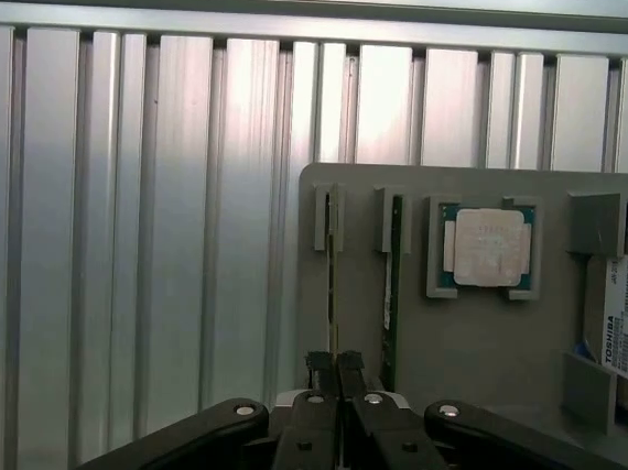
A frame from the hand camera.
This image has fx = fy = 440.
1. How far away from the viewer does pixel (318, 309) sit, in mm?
255 millimetres
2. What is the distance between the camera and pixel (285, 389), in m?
0.263 metres
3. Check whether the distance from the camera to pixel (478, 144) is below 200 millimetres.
nope
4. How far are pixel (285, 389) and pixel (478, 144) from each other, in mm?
189 millimetres
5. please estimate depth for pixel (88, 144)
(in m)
0.255 metres
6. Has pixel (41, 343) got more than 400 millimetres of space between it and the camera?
nope
